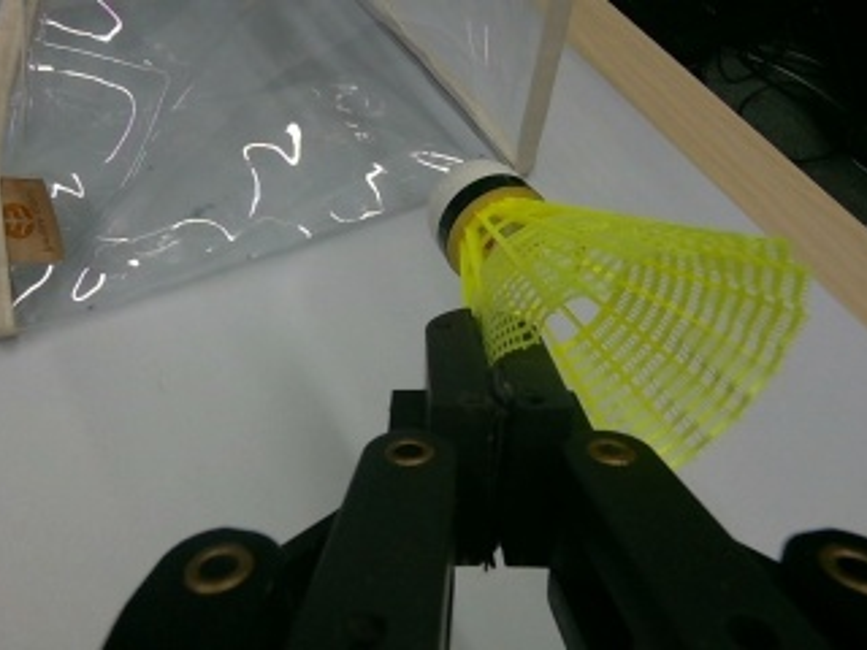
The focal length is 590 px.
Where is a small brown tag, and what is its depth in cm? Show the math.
Pixel: (33, 247)
Endpoints: (27, 180), (35, 261)
Size in pixels = sqrt((35 - 27)^2 + (261 - 180)^2) = 81 px
Actual size ≈ 2.9 cm
Distance = focal length * actual size / size in pixels = 590 * 2.9 / 81 = 21.1 cm
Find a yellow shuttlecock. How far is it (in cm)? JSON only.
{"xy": [673, 364], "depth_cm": 10.8}
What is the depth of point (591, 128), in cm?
33.3
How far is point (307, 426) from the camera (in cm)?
21.9
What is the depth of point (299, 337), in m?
0.238
